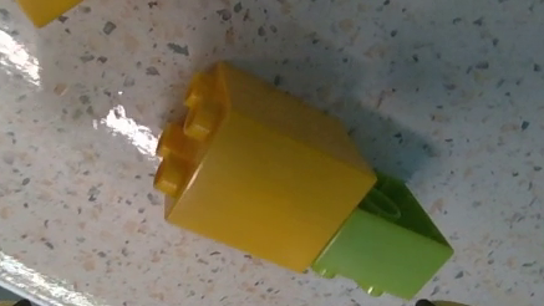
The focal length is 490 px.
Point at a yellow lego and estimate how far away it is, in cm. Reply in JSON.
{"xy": [263, 178], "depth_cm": 10.7}
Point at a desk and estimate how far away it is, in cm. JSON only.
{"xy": [511, 29], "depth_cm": 12.7}
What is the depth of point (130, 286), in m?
0.162
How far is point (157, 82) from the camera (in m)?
0.128
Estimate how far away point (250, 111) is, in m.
0.104
